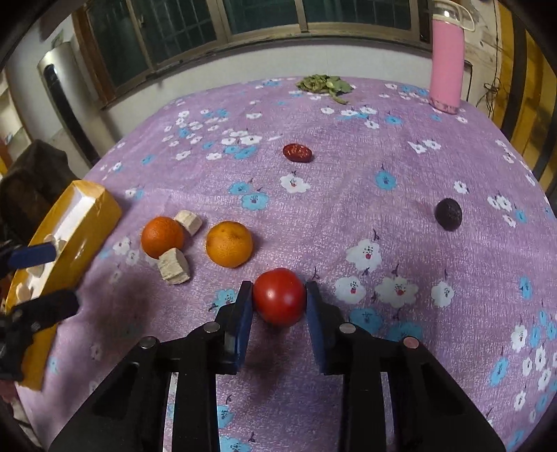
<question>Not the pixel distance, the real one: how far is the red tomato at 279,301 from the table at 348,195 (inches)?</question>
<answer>Somewhere around 4.2 in.</answer>
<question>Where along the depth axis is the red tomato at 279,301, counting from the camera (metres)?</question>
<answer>0.103 m, roughly.</answer>
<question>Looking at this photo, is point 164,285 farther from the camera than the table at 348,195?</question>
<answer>no</answer>
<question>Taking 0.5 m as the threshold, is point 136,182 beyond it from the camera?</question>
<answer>no</answer>
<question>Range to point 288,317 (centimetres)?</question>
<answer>Looks like 10.4 cm.</answer>
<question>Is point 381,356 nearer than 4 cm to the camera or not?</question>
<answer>no</answer>
